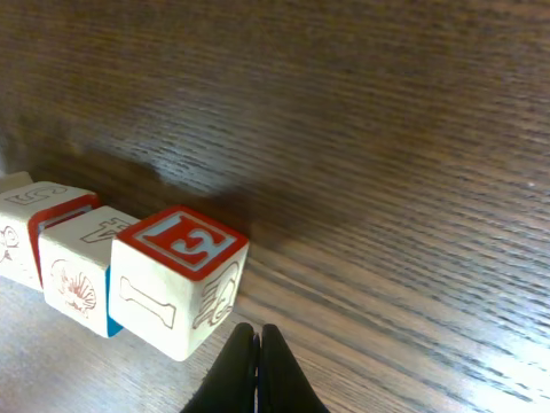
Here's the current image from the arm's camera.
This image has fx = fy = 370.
depth from camera for point [77, 173]
a) 30.1 cm
b) 14.7 cm
b)
Say how far point [397, 347] is from point [348, 396].
a) 4.3 cm
b) 2.7 cm
b)
Please determine how far apart point [406, 248] and point [77, 173] are.
a) 21.2 cm
b) 35.6 cm
c) 12.6 cm
c)
